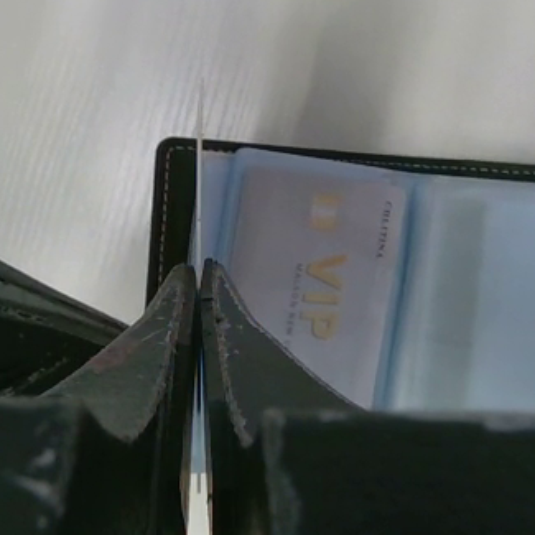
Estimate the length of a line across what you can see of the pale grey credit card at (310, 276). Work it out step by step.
Physical span ≈ 5.9 cm
Edges: (228, 261), (397, 293)
Span in the image = √((397 − 228)² + (293 − 261)²) = 172 px
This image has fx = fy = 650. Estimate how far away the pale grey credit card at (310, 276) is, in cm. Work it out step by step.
Depth = focal length × physical span / span in the image = 650 × 5.9 / 172 = 22.3 cm
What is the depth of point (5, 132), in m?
0.287
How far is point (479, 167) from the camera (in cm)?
20.4
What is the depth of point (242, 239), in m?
0.227
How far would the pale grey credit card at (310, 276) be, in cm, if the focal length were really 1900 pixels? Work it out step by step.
Depth = focal length × physical span / span in the image = 1900 × 5.9 / 172 = 65.2 cm
